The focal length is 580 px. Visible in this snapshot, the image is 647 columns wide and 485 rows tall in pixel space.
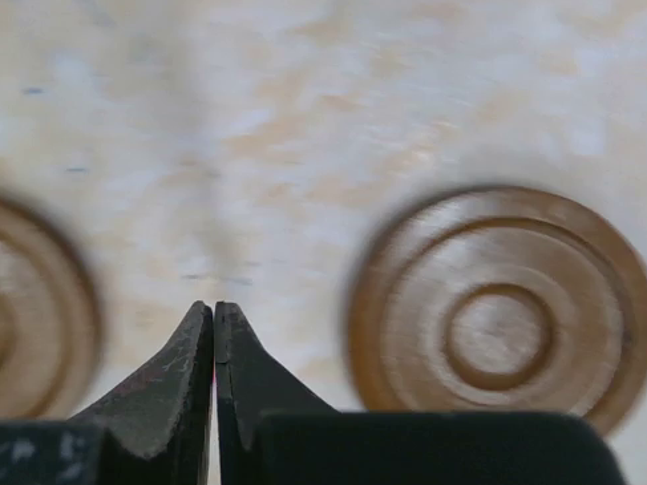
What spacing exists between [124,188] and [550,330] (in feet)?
0.546

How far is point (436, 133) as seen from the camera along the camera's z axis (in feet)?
0.708

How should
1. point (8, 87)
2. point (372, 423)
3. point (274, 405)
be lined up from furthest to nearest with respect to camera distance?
point (8, 87) → point (274, 405) → point (372, 423)

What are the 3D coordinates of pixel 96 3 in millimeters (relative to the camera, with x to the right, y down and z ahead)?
(-84, -89, 200)

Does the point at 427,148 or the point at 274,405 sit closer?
the point at 274,405

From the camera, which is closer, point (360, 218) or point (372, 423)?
point (372, 423)

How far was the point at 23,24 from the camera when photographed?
0.199 m

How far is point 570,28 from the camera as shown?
8.37 inches

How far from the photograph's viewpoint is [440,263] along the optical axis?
21.8 cm

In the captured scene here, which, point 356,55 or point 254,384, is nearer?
point 254,384

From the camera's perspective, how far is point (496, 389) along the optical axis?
0.742 ft

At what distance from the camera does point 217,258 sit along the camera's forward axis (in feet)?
0.717

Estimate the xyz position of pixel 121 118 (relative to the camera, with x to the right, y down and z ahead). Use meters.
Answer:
(-0.076, -0.047, 0.207)

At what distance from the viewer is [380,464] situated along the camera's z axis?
0.033 m

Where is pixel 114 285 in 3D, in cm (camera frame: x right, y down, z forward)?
(-8.2, 1.7, 21.8)

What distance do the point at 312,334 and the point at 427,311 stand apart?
0.143 ft

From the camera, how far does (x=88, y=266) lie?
216 mm

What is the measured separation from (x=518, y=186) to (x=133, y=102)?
0.144m

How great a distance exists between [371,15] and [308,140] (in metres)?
0.049

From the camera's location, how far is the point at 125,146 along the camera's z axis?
0.687 ft

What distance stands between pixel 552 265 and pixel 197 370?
15.9 cm

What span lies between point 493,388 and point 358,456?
0.676ft

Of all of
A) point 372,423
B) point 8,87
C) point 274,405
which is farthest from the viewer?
point 8,87
